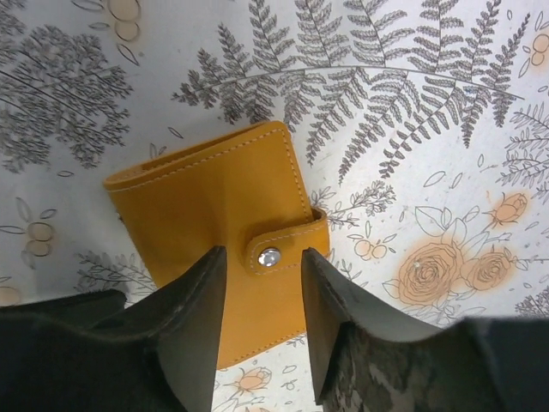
[request] Checking: how far is pixel (272, 268) from my camera right now, in inches? A rough figure will do. Leave out the unit.
[reply] 6
[request] From this vantage point, how far off is pixel (76, 75), in inches? A rough figure will do. Leave out the unit.
[reply] 5
[request] How far away from the viewer does the card holder at (216, 206) sit, in inches? A rough figure will do. Leave out the unit.
[reply] 6
